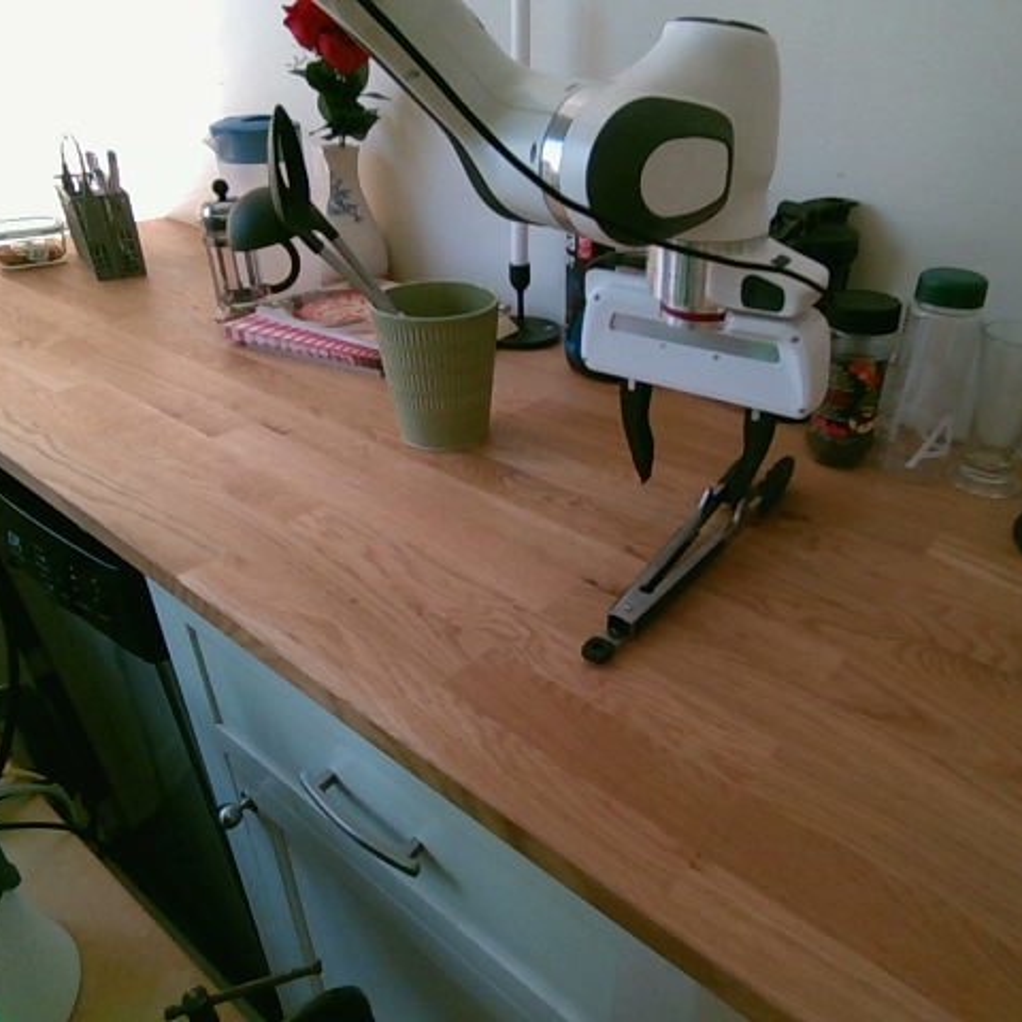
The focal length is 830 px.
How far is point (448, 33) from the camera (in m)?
0.50
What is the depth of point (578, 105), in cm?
49.4
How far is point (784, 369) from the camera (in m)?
0.60
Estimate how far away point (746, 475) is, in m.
0.66
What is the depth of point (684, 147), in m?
0.49
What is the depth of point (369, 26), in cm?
46.0
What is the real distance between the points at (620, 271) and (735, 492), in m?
0.20
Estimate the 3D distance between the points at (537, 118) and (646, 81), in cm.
7.1
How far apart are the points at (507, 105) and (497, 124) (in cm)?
1.3
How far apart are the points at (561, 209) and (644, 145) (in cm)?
6.8
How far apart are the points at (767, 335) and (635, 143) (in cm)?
17.8
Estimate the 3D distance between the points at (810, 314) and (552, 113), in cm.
22.1
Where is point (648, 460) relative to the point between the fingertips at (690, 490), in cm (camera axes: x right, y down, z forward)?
-3.6, -2.6, 0.7
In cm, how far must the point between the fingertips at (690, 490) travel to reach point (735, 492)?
4.9
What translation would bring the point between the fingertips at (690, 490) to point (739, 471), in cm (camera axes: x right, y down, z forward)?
3.2, -1.4, -4.9
